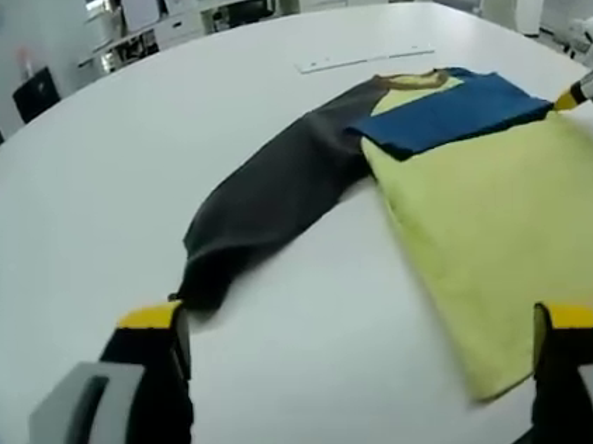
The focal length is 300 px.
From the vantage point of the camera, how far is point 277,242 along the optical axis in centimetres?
25.3

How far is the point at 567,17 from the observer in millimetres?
2280

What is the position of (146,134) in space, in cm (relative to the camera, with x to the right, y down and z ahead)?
(-26.0, -13.5, 44.1)

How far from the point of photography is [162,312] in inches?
3.94

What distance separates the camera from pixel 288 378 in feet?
0.594

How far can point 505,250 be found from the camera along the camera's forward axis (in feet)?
0.653

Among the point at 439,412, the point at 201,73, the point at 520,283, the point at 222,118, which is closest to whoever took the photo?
the point at 439,412

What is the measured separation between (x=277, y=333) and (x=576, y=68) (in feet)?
2.829

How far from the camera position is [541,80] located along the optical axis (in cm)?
37.7

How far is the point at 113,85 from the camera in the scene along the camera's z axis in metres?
0.733

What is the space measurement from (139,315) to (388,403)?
150mm

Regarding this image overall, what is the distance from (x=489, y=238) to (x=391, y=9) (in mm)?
1000

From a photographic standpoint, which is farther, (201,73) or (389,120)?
(201,73)

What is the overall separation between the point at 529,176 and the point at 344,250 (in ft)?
0.708

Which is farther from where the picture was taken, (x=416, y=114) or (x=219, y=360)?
(x=416, y=114)

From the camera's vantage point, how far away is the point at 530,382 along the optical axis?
132 millimetres

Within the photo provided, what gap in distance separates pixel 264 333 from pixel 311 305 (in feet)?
0.133

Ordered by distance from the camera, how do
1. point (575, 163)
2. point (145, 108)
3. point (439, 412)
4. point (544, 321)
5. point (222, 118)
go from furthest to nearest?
point (145, 108) > point (222, 118) > point (575, 163) > point (439, 412) > point (544, 321)

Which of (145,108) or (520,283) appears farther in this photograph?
(145,108)

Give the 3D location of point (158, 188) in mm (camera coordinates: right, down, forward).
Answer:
(-173, -35, 337)

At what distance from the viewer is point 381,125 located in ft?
1.066

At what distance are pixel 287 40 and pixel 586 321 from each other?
795mm

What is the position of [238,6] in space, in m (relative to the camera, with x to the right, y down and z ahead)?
(-0.757, -2.243, 2.535)
